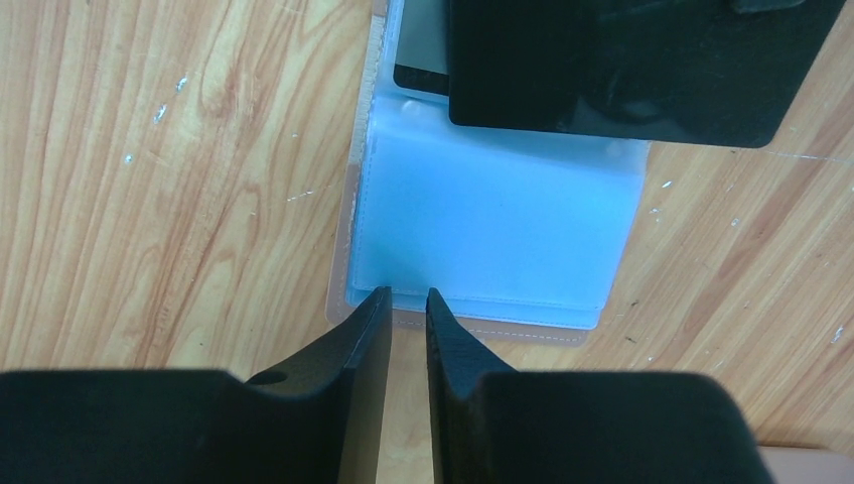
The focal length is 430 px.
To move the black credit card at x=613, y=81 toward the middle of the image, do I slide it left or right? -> Left.
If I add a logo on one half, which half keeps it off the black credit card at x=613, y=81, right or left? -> Left.
